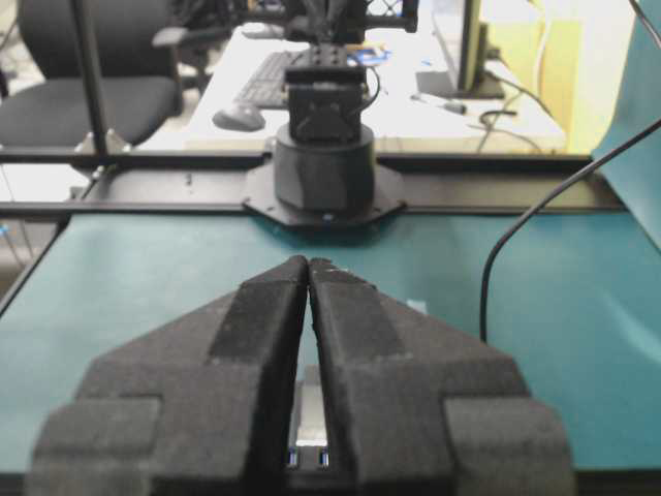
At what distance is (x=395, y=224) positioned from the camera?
2.599 ft

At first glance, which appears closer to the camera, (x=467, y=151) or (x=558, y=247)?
(x=558, y=247)

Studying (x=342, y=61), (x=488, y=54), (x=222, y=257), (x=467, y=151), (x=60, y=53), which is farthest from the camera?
(x=60, y=53)

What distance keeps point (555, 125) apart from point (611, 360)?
2.055 ft

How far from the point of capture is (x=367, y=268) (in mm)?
709

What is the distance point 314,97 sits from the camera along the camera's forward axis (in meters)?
0.659

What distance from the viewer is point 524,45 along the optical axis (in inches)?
56.78

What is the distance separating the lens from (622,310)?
0.654 m

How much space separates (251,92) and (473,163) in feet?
1.590

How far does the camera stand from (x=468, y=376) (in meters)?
0.089

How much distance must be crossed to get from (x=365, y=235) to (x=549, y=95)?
0.914 meters

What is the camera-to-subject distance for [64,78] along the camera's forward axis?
6.796 feet

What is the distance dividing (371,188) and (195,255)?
0.210 metres

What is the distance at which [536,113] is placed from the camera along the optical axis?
3.851 ft

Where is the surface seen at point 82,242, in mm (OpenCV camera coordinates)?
(-270, -16, 742)

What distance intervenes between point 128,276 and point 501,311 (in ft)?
1.230

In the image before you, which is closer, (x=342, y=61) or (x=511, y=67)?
(x=342, y=61)

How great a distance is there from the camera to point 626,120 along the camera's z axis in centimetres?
78.4

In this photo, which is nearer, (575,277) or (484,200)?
(575,277)

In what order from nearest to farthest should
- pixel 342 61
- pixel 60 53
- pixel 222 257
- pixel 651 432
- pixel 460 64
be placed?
pixel 651 432, pixel 342 61, pixel 222 257, pixel 460 64, pixel 60 53

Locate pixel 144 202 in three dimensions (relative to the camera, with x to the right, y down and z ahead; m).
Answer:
(-0.224, -0.067, 0.826)

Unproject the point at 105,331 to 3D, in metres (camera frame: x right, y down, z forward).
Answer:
(-0.200, 0.068, 0.609)

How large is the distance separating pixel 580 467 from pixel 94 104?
2.326 feet
